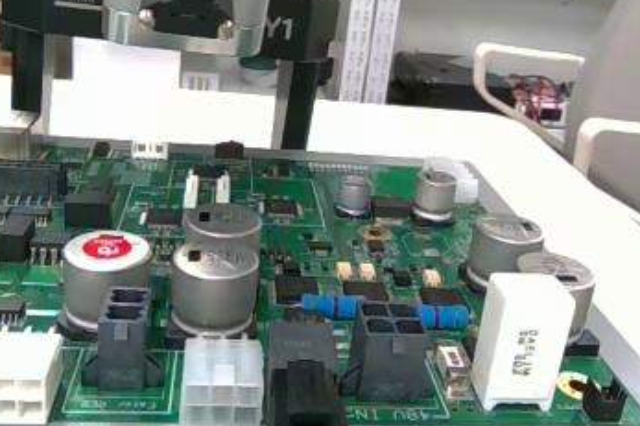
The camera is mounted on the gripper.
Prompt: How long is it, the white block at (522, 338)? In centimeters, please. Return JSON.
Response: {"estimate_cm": 2.8}

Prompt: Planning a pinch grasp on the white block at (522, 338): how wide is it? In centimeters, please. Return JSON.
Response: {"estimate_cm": 1.8}

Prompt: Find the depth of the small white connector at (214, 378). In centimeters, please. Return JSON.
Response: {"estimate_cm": 13.7}

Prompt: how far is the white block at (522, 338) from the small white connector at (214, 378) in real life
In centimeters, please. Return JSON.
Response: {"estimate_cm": 6.4}

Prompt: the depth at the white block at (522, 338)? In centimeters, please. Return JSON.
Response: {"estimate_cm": 15.1}

